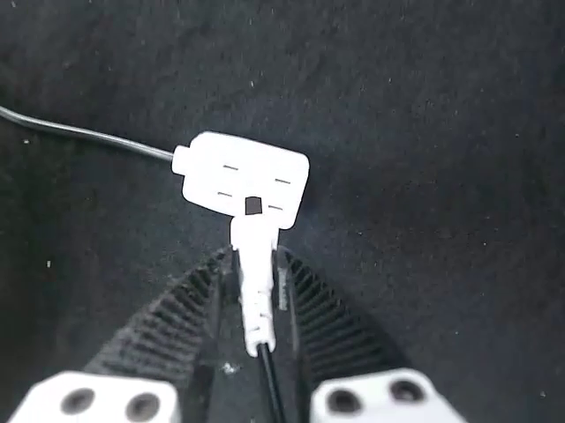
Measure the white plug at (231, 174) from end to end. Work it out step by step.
Actual size ≈ 5.6 cm
Edge pixels: (173, 159), (302, 194)
Size in the image = √((302 − 173)² + (194 − 159)²) = 134 px
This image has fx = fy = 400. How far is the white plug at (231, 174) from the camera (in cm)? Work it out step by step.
Distance from the camera = focal length × actual size / size in the image = 400 × 5.6 / 134 = 16.7 cm
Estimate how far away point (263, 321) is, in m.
0.12
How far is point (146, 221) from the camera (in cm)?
18.8
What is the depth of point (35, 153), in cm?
18.1
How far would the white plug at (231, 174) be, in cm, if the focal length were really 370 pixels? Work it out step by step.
Distance from the camera = focal length × actual size / size in the image = 370 × 5.6 / 134 = 15.5 cm
